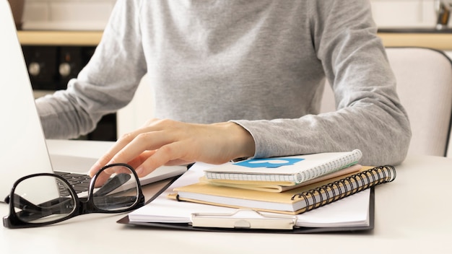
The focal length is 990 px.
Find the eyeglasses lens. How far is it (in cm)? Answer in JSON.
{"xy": [42, 199], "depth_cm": 92.0}
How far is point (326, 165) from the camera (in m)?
0.972
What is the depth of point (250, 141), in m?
1.089
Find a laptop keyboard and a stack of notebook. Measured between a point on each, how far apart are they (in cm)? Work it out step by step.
Laptop keyboard: pixel (76, 181), depth ≈ 107.4 cm
Stack of notebook: pixel (285, 182), depth ≈ 92.9 cm
Difference across the image ≈ 21.9 cm
Depth difference = 107.4 - 92.9 = 14.5 cm
Total distance = √(difference across the image² + depth difference²) = √(21.9² + 14.5²) = 26.3 cm
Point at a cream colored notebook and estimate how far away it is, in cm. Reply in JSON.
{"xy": [289, 196], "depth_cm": 91.4}
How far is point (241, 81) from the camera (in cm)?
143.0
